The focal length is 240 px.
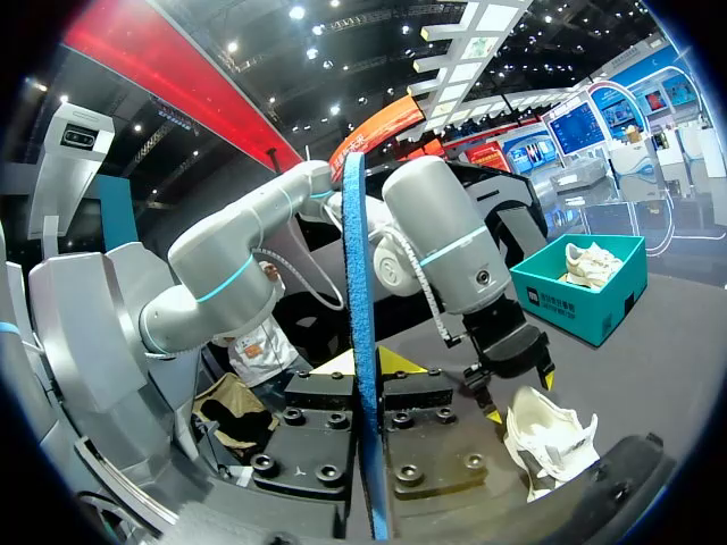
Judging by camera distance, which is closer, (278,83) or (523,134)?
(278,83)

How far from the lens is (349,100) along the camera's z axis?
5.703 metres

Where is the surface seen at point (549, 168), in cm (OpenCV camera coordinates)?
(534.1, -273.0, 512.7)

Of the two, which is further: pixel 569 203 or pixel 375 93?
pixel 375 93

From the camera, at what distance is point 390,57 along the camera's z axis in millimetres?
4455

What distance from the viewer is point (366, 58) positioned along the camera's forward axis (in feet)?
14.202

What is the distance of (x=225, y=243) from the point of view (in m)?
0.307

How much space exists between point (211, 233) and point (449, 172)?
1.082 feet

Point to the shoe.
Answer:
(545, 436)

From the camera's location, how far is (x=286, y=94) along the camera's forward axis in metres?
4.677

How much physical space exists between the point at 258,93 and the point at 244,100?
40.6 centimetres

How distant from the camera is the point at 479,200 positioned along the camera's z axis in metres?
2.496

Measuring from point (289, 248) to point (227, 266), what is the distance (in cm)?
242.8

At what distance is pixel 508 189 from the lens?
97.17 inches

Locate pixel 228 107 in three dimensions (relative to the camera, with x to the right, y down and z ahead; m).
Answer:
(-3.114, -3.515, 3.965)

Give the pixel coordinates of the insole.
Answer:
(360, 341)

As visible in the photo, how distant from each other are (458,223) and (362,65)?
649.7cm

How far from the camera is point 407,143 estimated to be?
21.575 feet

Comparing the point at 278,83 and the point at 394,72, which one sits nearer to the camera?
the point at 278,83
